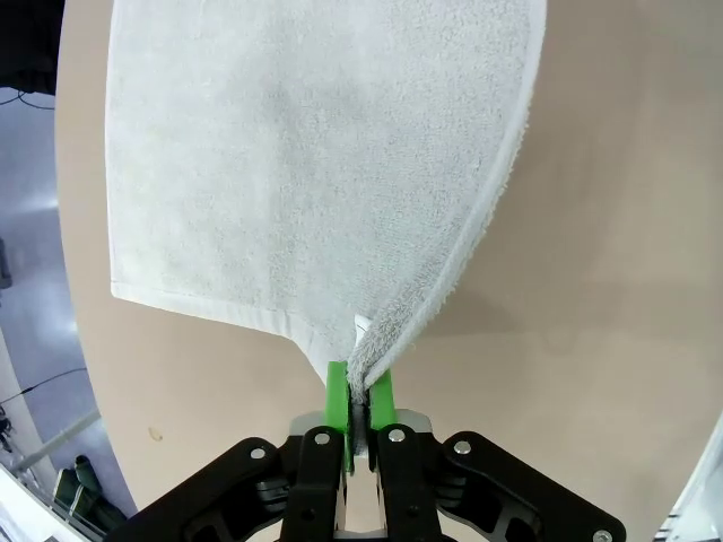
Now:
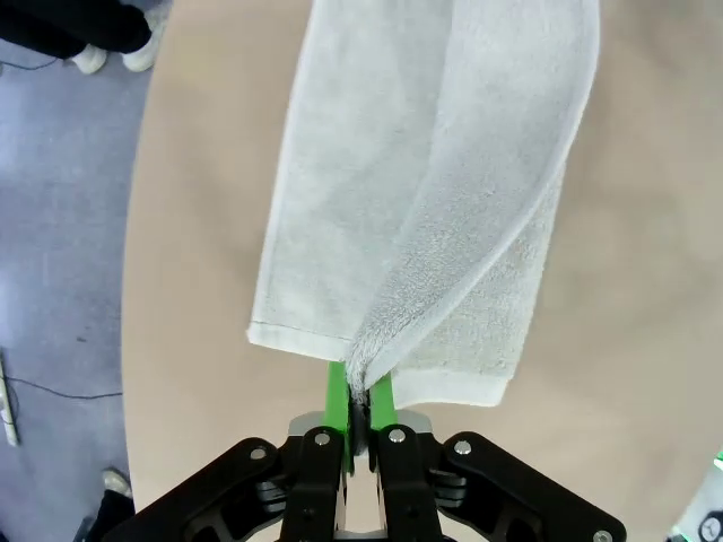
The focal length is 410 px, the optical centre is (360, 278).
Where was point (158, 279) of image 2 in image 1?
[76, 259]
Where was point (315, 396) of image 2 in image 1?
[160, 334]
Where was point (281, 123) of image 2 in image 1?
[104, 141]
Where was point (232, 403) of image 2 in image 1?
[124, 342]
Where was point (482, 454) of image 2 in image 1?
on the gripper
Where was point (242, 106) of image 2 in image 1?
[87, 137]
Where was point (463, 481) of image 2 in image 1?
on the gripper
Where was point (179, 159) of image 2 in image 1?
[70, 181]
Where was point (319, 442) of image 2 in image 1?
on the gripper
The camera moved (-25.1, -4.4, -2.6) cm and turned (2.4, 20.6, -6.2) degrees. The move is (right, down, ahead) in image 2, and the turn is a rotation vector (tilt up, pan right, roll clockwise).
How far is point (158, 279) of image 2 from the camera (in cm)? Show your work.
Same point in image 1: (76, 259)
Lens distortion: too large to triangulate
Depth by eye ≈ 24.9 cm
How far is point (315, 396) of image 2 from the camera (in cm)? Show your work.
Same point in image 1: (160, 334)
Lens distortion: too large to triangulate
Depth by eye ≈ 26.7 cm
